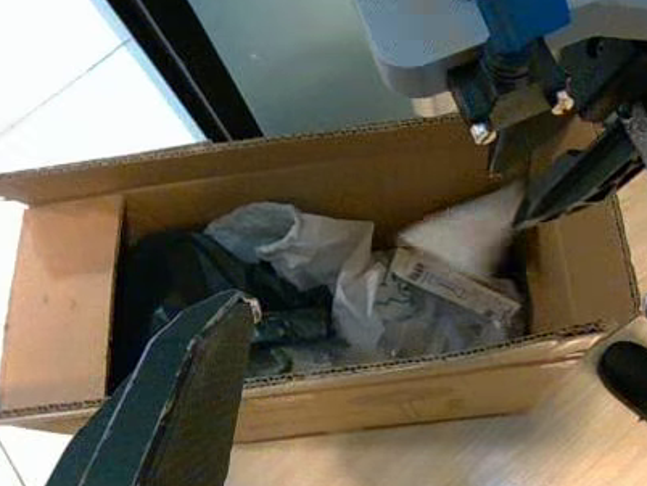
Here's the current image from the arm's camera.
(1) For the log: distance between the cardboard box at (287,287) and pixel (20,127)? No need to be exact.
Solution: The cardboard box at (287,287) and pixel (20,127) sit about 58 cm from each other.
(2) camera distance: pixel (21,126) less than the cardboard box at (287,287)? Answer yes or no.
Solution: No.
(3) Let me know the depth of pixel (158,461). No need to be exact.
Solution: From where the picture was taken, pixel (158,461) is about 7 cm away.
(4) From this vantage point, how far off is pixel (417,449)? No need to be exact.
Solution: Relative to the camera, pixel (417,449) sits at a depth of 69 cm.
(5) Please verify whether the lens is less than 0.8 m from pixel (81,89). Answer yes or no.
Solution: No.
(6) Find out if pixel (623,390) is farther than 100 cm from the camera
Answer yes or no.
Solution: No.
